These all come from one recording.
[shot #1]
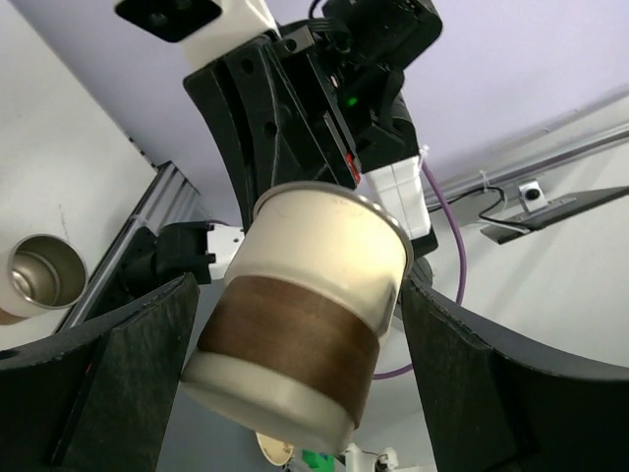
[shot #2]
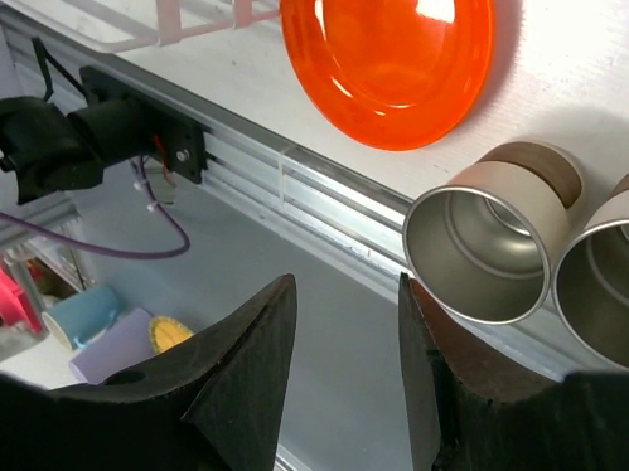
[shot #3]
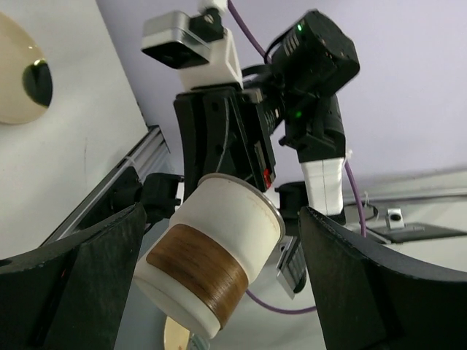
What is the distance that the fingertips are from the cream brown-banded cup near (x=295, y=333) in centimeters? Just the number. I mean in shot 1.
3.3
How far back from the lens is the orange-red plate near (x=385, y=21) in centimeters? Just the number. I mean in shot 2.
29.6
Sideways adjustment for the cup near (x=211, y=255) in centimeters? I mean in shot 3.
0.5 to the left
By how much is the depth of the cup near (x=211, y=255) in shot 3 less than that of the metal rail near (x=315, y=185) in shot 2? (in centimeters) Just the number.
25.4
